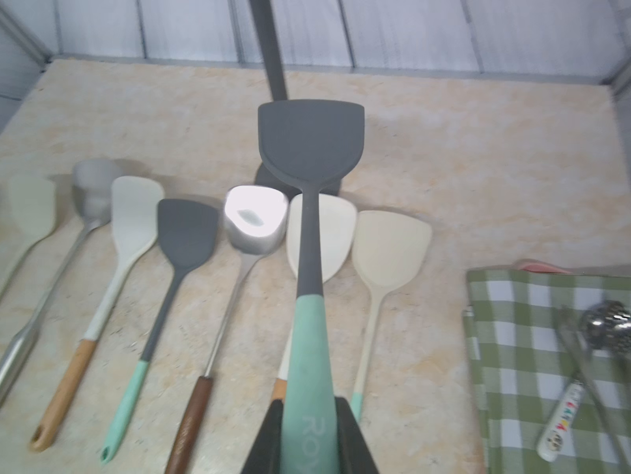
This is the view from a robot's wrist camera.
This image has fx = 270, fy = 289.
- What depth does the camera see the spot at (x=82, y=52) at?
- About 60.8 cm.
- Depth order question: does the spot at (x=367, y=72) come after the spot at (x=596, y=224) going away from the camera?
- Yes.
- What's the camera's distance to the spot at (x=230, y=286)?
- About 36.4 cm.
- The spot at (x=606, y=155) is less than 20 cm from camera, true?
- No.
